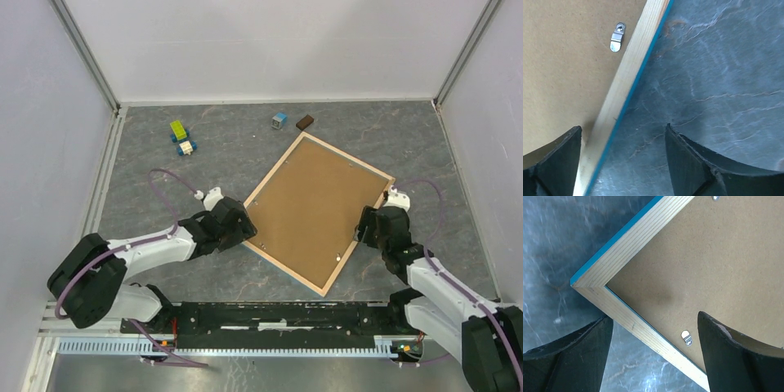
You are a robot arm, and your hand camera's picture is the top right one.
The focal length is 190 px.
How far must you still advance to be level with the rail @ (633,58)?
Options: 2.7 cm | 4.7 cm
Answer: 4.7 cm
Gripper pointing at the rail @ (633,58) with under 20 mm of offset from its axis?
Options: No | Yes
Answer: No
